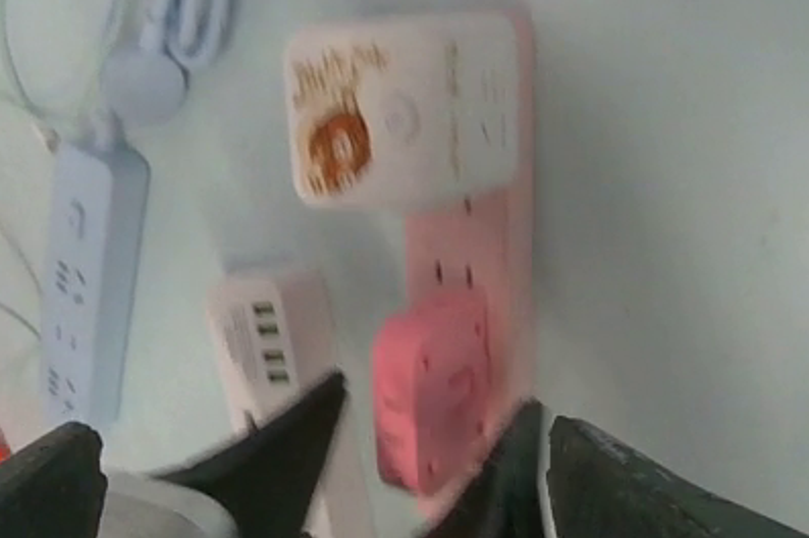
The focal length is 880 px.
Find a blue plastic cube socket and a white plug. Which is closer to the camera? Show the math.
Blue plastic cube socket: at (100, 186), depth ≈ 43.5 cm
White plug: at (406, 84), depth ≈ 25.2 cm
Depths: 25.2 < 43.5
Closer: white plug
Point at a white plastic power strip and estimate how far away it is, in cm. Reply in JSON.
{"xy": [267, 308], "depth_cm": 38.7}
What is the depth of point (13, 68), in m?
0.490
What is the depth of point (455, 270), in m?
0.328
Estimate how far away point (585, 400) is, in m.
0.342
